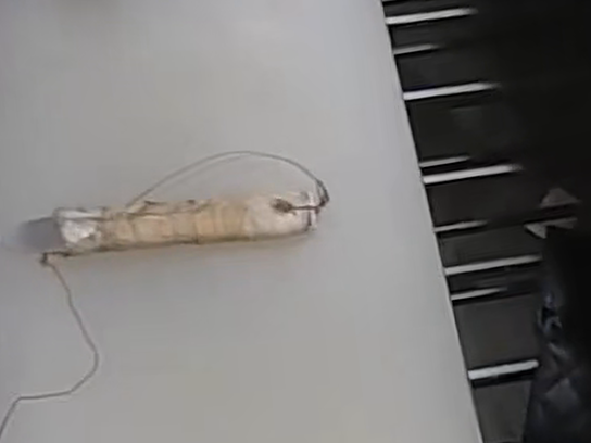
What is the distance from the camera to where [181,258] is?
477 millimetres

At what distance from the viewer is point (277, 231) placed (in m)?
0.47

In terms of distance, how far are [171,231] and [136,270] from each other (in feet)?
0.10

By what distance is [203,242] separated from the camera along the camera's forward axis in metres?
0.47

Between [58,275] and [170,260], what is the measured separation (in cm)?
5.9

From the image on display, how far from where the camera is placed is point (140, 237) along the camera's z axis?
18.40 inches

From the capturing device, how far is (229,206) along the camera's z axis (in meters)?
0.47

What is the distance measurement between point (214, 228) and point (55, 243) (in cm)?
8.6

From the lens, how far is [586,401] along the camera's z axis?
18.50 inches

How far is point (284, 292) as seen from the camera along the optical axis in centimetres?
48.4

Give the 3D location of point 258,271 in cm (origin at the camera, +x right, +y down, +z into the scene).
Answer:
(-2.1, 2.8, 48.3)

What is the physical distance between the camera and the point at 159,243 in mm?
469

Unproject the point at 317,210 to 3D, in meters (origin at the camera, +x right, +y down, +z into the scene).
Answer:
(0.012, -0.006, 0.476)

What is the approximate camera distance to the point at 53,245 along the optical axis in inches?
18.59

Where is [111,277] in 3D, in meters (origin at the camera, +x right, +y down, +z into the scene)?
(-0.099, 0.030, 0.472)

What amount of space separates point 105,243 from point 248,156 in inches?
3.58

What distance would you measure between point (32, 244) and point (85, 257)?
0.097 feet

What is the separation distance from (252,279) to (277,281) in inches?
0.55
